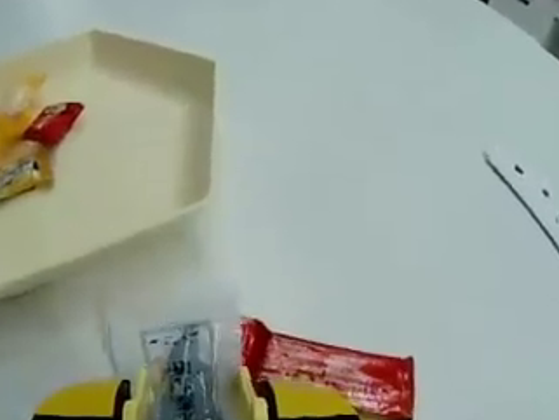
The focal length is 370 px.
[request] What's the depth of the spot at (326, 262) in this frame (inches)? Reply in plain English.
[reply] Close to 7.4 in.
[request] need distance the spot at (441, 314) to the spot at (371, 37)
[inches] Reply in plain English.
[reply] Best guess: 12.0 in.
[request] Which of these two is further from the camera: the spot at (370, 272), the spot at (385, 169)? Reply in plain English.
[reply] The spot at (385, 169) is the more distant one.
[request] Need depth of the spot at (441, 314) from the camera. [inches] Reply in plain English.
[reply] That's 7.1 in.
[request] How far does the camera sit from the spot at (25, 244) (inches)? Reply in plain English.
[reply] That's 6.0 in.
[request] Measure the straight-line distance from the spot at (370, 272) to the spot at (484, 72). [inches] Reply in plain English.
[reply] Around 14.0 in, point to point.
